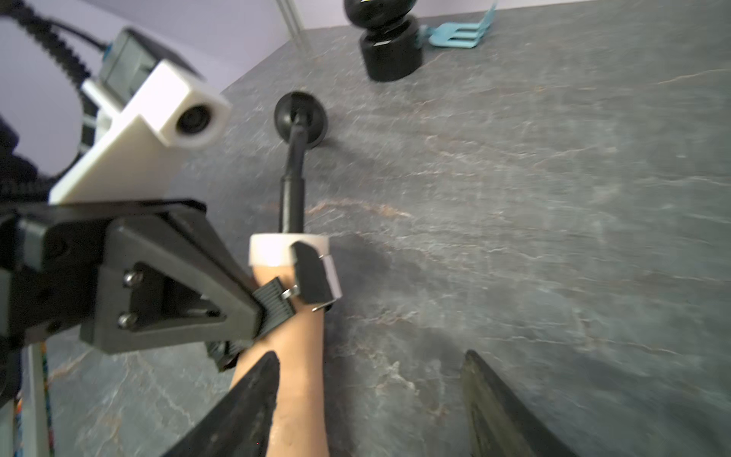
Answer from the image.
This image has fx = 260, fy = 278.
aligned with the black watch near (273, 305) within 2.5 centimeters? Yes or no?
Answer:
no
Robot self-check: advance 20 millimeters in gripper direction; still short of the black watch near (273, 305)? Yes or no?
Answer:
yes
